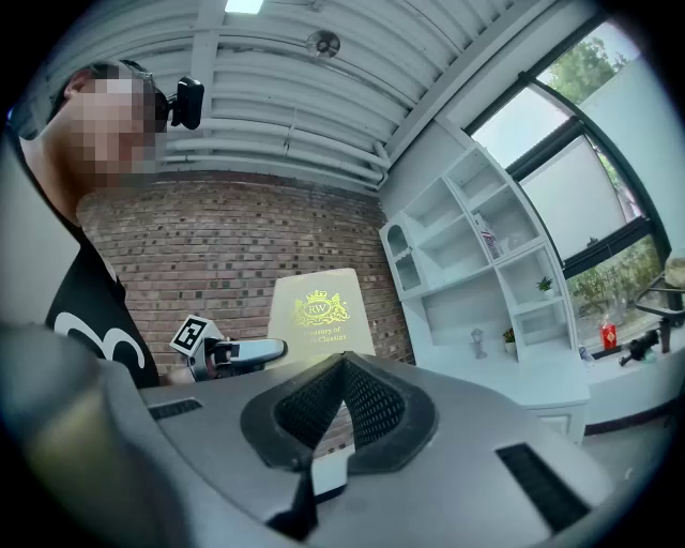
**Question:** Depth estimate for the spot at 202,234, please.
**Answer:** 842 mm

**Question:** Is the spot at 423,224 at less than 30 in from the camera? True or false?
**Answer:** false

